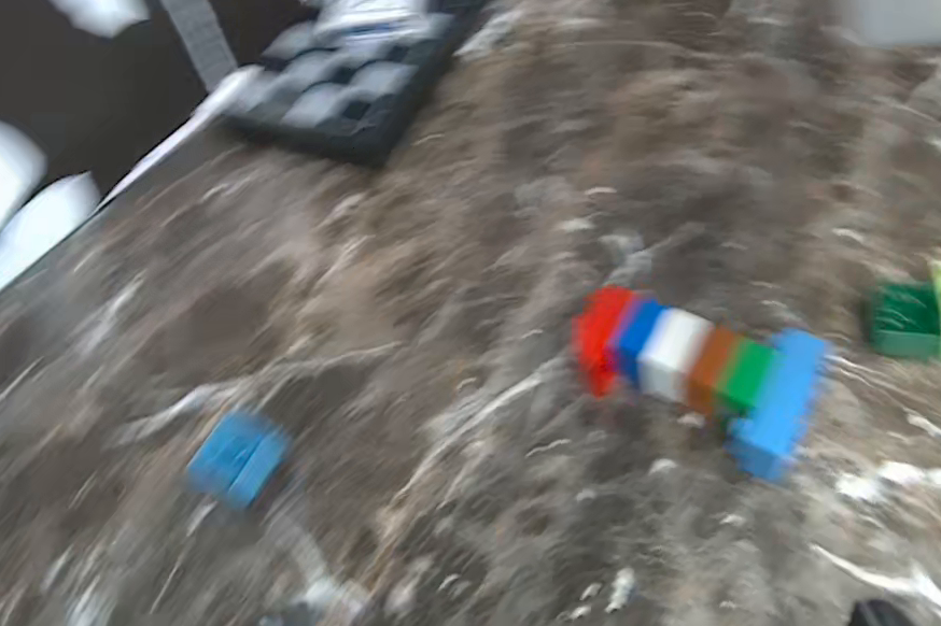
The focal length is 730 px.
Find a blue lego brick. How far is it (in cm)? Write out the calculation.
Position in the image: (766, 434)
Endpoints: (749, 472), (806, 334)
Size in the image = √((806 − 749)² + (472 − 334)²) = 149 px
Physical size ≈ 6.9 cm
Distance = focal length × physical size ÷ size in the image = 730 × 6.9 ÷ 149 = 33.8 cm
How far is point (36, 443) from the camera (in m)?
0.420
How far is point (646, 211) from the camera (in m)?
0.468
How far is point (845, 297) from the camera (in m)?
0.408
